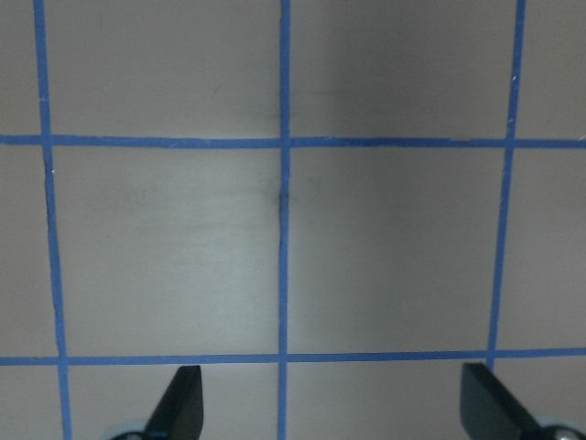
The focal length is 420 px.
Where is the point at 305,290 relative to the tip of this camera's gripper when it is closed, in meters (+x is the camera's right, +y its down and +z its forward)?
(-0.002, 0.018, 0.306)

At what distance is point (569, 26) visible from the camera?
1.439 feet

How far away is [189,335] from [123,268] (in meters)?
0.101

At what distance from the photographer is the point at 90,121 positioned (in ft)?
1.402

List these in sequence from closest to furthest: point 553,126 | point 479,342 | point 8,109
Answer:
point 8,109, point 553,126, point 479,342

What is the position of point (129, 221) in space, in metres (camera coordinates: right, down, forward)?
(-0.174, 0.000, 0.445)

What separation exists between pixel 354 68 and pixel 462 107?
12.1 centimetres

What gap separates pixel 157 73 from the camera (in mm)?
424

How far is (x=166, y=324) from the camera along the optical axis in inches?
18.25

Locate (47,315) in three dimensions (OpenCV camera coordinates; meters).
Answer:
(-0.267, 0.101, 0.455)

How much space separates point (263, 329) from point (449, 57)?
0.349m

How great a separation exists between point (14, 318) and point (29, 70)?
10.19 inches

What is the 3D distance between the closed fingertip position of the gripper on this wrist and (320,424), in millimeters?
376

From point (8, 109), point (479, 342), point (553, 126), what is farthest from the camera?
point (479, 342)

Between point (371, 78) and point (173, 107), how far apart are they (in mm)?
204

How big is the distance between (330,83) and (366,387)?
33.8cm

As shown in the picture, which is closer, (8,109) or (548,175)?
(8,109)

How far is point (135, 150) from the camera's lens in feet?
1.424

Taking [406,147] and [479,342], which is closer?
[406,147]

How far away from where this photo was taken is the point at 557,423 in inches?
19.96

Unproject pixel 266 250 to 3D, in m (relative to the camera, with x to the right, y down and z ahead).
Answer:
(-0.031, 0.031, 0.457)

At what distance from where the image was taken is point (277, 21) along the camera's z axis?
42.2cm

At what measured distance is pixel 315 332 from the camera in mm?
474

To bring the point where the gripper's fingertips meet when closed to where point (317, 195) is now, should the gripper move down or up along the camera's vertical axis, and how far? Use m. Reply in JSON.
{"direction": "up", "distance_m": 0.085}

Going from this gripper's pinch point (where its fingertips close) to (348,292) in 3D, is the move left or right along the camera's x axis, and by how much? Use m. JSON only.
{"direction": "right", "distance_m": 0.046}

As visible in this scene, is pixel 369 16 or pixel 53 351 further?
pixel 53 351

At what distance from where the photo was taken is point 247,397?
481mm
